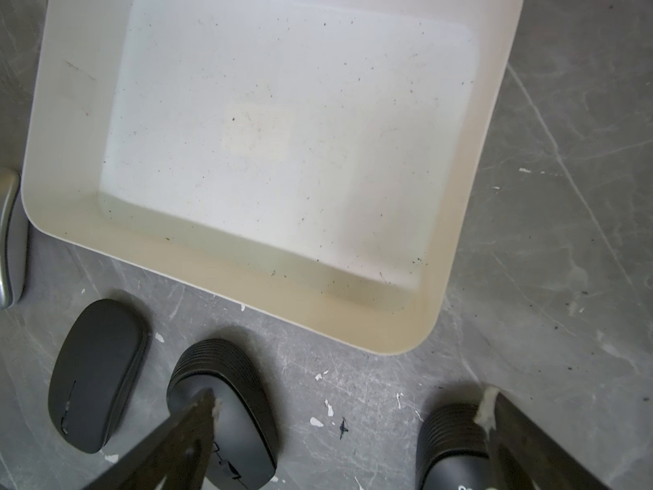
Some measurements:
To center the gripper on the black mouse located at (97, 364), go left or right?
left

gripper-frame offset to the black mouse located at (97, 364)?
left: 18.3 cm, down: 7.5 cm, forward: 8.0 cm

